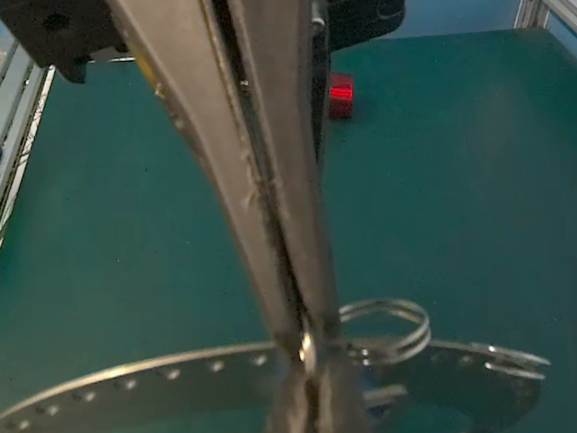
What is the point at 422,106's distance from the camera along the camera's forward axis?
692 millimetres

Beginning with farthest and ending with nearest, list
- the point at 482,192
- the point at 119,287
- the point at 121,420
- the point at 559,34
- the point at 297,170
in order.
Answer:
the point at 559,34 → the point at 482,192 → the point at 119,287 → the point at 121,420 → the point at 297,170

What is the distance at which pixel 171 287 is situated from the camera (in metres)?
0.519

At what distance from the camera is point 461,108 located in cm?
69.1

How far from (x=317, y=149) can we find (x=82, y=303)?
1.463 feet

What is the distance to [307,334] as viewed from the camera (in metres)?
0.099

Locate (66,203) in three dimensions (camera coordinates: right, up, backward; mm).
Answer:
(-220, 17, -578)

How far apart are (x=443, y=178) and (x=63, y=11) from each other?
53.6cm

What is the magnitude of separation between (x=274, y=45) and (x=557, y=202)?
571 millimetres

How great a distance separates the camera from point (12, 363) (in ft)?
1.560

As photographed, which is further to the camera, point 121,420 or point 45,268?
point 45,268

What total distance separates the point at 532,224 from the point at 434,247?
0.356 ft

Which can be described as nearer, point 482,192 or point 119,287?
point 119,287

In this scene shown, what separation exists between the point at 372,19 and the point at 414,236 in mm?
435

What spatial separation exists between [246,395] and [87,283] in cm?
43.3

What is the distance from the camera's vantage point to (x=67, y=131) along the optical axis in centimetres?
64.6

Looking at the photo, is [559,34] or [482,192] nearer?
[482,192]

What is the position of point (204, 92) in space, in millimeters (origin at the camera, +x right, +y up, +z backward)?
(-15, 21, -98)

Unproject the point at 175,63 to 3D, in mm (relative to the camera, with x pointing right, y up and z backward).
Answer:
(-20, 26, -98)

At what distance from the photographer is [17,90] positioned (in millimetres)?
693

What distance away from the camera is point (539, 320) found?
1.660 ft

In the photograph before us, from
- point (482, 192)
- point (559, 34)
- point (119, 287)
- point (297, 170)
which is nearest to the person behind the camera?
point (297, 170)

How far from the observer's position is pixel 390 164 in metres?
0.626
